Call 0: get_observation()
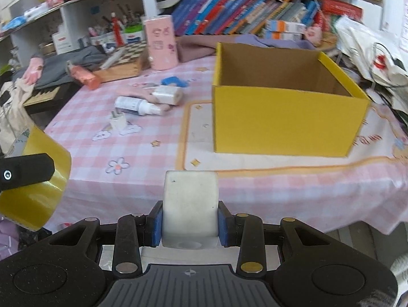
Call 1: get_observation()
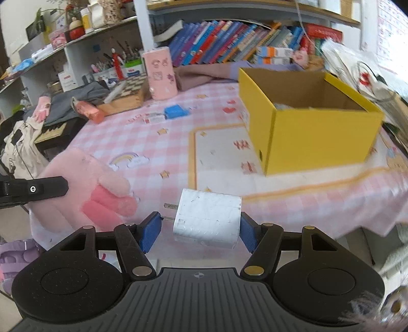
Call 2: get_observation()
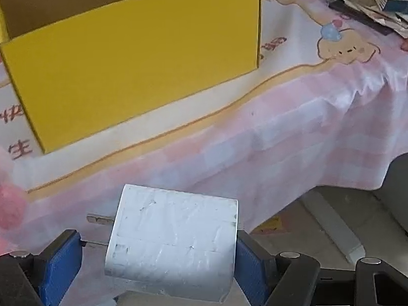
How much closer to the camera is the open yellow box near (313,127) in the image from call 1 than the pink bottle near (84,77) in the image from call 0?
12.6 inches
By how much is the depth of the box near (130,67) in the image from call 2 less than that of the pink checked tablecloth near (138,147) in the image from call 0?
2.1 inches
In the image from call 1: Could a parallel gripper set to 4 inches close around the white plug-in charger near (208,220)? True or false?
true
